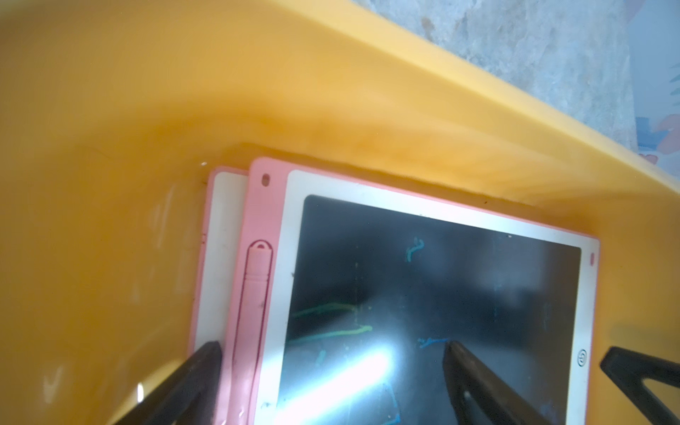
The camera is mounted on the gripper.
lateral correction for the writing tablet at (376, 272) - Right
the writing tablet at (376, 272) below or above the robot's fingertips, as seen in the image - Above
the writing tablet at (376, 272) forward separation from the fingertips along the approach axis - 0.032 metres
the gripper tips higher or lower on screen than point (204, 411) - Higher
